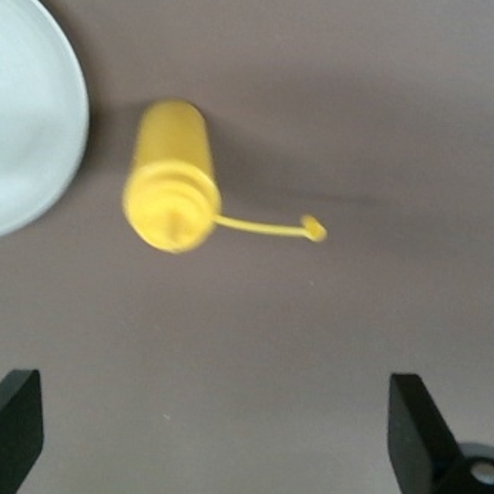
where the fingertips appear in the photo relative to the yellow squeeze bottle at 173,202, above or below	below
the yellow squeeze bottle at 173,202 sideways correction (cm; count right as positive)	-3.1
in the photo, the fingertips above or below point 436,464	above
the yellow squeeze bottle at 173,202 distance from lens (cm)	29.0
